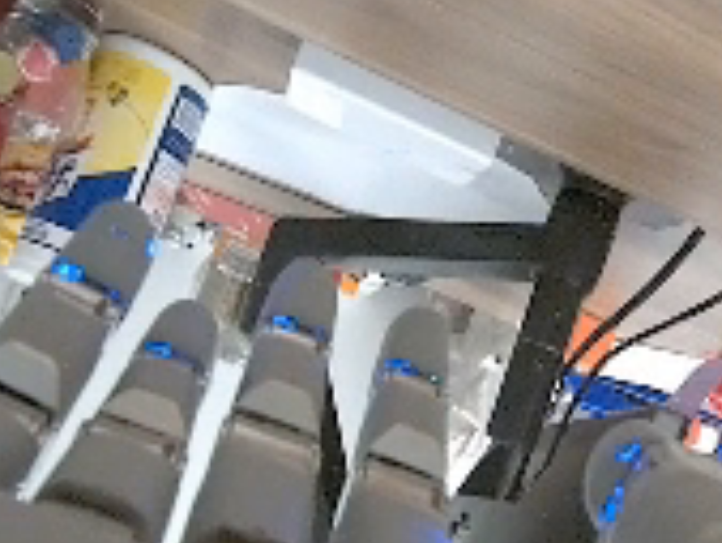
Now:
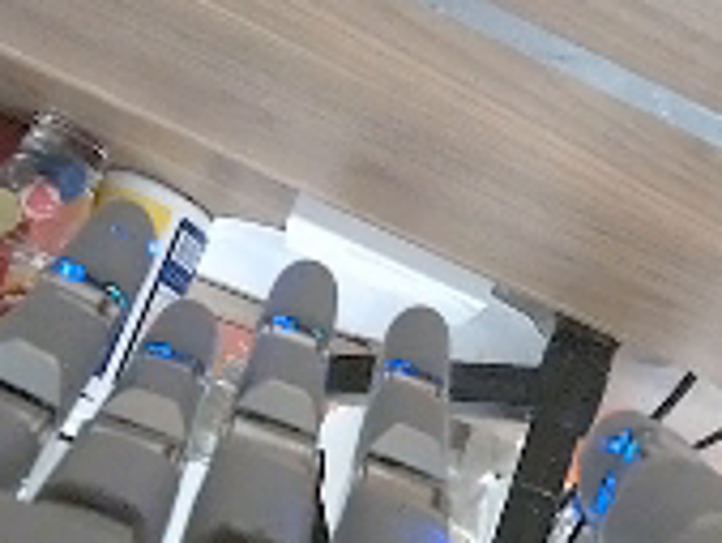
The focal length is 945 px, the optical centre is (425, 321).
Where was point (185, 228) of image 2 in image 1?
[185, 94]
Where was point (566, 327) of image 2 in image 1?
[572, 183]
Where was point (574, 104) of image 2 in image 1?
out of view
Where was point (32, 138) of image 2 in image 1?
out of view
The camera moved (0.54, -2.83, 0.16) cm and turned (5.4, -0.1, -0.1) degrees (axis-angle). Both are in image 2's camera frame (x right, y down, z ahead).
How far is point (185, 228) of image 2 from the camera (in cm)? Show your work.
Match in image 1: (185, 94)
Lens distortion: small, but non-square pixels can throw off triangulation
Estimated depth: about 81.3 cm
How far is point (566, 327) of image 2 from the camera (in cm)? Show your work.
Match in image 1: (572, 183)
Lens distortion: small, but non-square pixels can throw off triangulation
Estimated depth: about 63.8 cm
